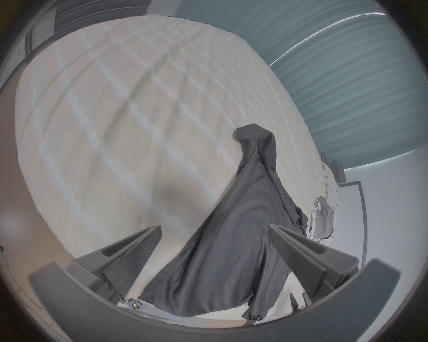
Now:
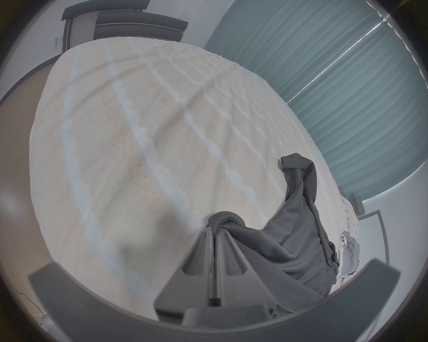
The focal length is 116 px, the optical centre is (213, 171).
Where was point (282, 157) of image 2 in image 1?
[237, 129]
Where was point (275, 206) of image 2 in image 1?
[221, 176]
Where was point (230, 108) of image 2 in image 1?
[181, 83]
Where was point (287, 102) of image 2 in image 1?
[269, 64]
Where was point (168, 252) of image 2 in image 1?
[127, 218]
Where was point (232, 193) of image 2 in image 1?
[174, 170]
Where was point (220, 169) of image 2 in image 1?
[162, 150]
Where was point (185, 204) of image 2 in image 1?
[134, 184]
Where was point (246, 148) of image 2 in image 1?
[193, 125]
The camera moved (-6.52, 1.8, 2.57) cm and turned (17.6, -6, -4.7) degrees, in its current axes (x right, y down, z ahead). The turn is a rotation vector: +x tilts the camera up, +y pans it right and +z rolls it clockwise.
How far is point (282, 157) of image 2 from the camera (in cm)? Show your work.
In image 1: (237, 129)
Lens distortion: too large to triangulate
Depth ≈ 22.2 cm
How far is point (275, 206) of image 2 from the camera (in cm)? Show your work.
In image 1: (221, 176)
Lens distortion: too large to triangulate
Depth ≈ 16.6 cm
